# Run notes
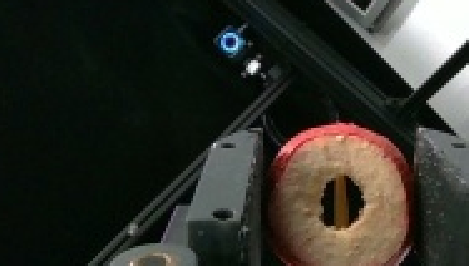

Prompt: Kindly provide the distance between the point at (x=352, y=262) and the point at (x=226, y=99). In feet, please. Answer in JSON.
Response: {"result_ft": 5.1}

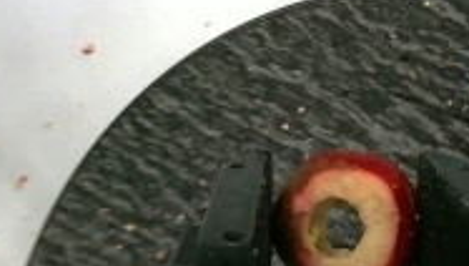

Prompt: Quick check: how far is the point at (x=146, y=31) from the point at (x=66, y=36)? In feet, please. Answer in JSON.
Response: {"result_ft": 0.1}

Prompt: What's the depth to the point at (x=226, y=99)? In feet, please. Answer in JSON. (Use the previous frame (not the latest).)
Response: {"result_ft": 5.4}

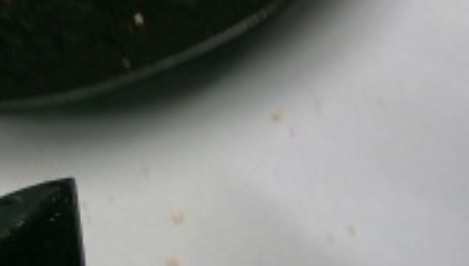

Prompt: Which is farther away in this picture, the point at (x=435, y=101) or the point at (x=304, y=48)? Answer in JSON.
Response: {"result": "point at (x=304, y=48)"}

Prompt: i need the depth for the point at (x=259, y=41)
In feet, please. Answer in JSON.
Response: {"result_ft": 0.6}

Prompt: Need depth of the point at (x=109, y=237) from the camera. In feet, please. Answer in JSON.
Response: {"result_ft": 0.5}

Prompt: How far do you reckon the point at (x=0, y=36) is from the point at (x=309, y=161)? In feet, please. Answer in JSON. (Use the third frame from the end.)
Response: {"result_ft": 5.2}

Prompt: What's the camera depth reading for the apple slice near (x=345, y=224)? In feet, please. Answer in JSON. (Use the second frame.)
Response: {"result_ft": 0.3}

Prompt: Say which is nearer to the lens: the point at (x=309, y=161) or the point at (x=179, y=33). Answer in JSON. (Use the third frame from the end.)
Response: {"result": "point at (x=309, y=161)"}

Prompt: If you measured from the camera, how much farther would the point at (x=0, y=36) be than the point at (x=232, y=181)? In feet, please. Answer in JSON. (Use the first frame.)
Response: {"result_ft": 4.7}

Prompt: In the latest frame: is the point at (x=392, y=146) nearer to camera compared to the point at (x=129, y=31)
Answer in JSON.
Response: {"result": true}

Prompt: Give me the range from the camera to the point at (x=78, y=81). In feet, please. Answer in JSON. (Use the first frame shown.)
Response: {"result_ft": 5.0}

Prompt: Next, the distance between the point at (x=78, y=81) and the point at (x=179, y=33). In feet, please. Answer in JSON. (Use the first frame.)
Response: {"result_ft": 1.1}

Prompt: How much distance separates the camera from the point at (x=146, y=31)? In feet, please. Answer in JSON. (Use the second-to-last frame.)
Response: {"result_ft": 0.7}

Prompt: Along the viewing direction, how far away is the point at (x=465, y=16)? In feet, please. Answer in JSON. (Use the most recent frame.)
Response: {"result_ft": 0.5}

